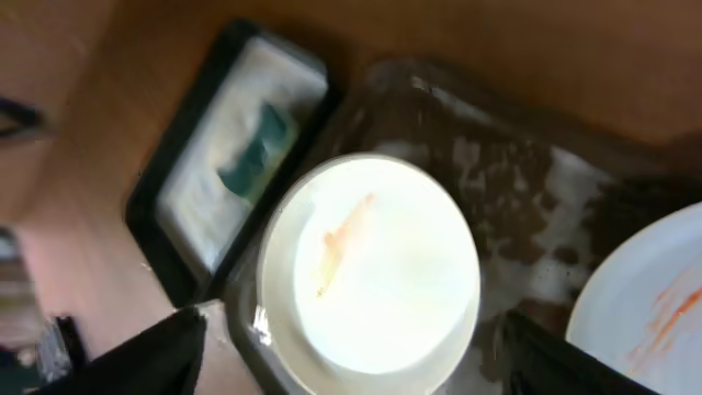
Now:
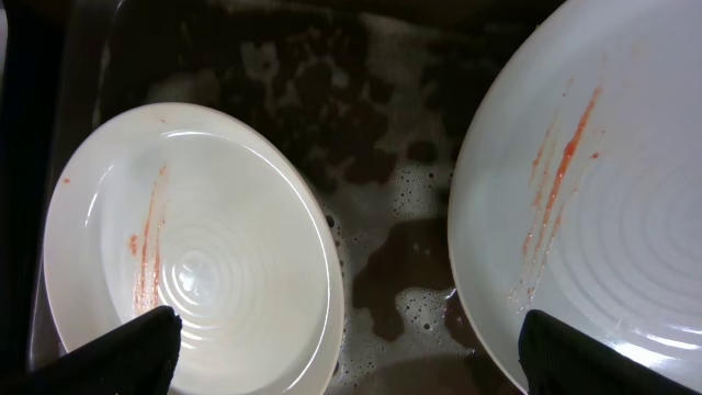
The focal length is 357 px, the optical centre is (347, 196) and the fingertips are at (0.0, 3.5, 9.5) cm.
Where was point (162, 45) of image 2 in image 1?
[400, 120]
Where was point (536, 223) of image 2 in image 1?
[648, 340]
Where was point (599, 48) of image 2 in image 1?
out of view
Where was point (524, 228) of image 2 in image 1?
[636, 340]
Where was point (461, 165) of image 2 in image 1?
[597, 275]
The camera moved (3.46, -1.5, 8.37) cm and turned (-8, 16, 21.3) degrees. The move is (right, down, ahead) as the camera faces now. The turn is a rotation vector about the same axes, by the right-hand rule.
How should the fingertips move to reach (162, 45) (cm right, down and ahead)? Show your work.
Same point in image 1: (400, 120)
Lens distortion: small
Without the rotation = (400, 120) rotated by (8, -16, -21.3) degrees = (259, 70)
Parallax in x = 259 − 162 = 97 px
Pixels from centre = 259 − 347 = -88 px
Depth = (focal length × move right − pixels from centre × move ahead) ÷ parallax = (357 × 3.46 − (-88) × 8.37) ÷ 97 = (1235.22 − (-736.56)) ÷ 97 = 1971.78 ÷ 97 = 20.3 cm
Right of the camera = (x − centre x) × depth ÷ focal length = (162 − 347) × 20.3 ÷ 357 = -10.5 cm
Down from the camera = (y − centre y) × depth ÷ focal length = (45 − 196) × 20.3 ÷ 357 = -8.6 cm
From the fingertips = (right, down, depth) − fingertips = (-10.5, -8.6, 20.3) − (0.0, 3.5, 9.5) = (-10.5, -12.1, 10.8) cm
Would the fingertips close on that exact spot? no
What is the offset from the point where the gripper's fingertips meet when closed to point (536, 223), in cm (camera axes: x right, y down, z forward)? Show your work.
Same point in image 1: (648, 340)
Lens distortion: small
Without the rotation = (648, 340) rotated by (8, -16, -21.3) degrees = (520, 188)
Parallax in y = 188 − 223 = -35 px
Pixels from centre = 188 − 196 = -8 px
Depth = (focal length × move down − pixels from centre × move ahead) ÷ parallax = (357 × (-1.5) − (-8) × 8.37) ÷ (-35) = (-535.5 − (-66.96)) ÷ (-35) = -468.54 ÷ (-35) = 13.4 cm
Right of the camera = (x − centre x) × depth ÷ focal length = (536 − 347) × 13.4 ÷ 357 = 7.1 cm
Down from the camera = (y − centre y) × depth ÷ focal length = (223 − 196) × 13.4 ÷ 357 = 1.0 cm
From the fingertips = (right, down, depth) − fingertips = (7.1, 1.0, 13.4) − (0.0, 3.5, 9.5) = (7.1, -2.5, 3.9) cm
Would the fingertips close on that exact spot? no
